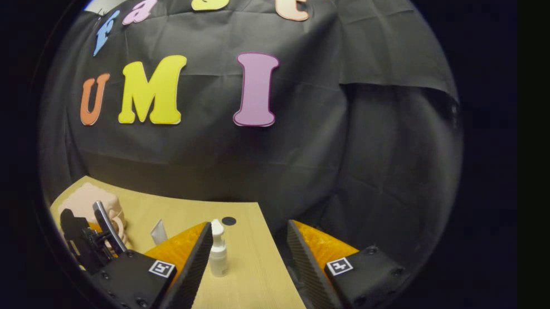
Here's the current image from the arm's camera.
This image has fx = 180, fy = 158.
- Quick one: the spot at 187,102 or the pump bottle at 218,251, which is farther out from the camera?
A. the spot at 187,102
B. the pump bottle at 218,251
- A
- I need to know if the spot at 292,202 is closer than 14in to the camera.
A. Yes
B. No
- B
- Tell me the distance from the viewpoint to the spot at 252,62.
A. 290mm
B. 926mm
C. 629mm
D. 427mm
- C
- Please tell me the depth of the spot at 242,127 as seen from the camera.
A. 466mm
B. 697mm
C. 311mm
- B
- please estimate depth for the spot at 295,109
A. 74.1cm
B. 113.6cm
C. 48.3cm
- A
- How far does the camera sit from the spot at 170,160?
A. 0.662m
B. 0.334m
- A
